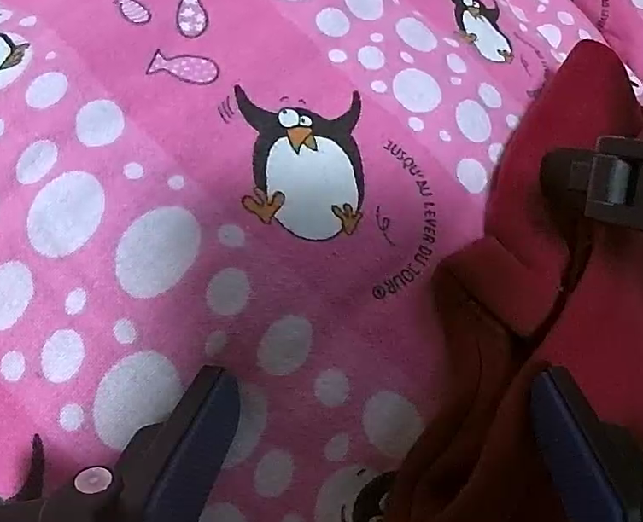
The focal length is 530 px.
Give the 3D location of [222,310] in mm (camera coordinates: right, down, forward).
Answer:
(-24, 12, 123)

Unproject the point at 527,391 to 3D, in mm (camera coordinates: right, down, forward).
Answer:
(45, 30, 109)

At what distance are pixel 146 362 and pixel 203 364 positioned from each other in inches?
0.52

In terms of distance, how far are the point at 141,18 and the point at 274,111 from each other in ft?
0.171

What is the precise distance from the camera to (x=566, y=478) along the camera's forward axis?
0.084 meters

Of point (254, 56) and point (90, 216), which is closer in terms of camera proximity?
point (90, 216)

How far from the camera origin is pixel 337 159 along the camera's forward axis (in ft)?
0.502

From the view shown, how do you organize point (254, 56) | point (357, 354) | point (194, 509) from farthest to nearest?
1. point (254, 56)
2. point (357, 354)
3. point (194, 509)

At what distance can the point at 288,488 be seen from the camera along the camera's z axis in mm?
114

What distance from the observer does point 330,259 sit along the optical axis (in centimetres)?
13.9

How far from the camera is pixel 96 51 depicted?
0.428ft

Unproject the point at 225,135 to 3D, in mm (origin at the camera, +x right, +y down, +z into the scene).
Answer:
(-27, -34, 141)

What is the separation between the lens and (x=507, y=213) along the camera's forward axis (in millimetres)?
154

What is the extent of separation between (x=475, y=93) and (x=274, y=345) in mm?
133

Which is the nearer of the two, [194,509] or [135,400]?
[194,509]

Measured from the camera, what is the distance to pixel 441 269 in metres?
0.150

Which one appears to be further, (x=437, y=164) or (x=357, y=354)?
(x=437, y=164)

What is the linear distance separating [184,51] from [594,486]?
151 millimetres

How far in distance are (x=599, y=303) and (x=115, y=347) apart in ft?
0.410

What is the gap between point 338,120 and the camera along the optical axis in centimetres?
16.0

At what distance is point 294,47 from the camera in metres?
0.164

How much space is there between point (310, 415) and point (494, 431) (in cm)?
4.3

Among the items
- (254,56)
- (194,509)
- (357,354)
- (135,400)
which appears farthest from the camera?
(254,56)
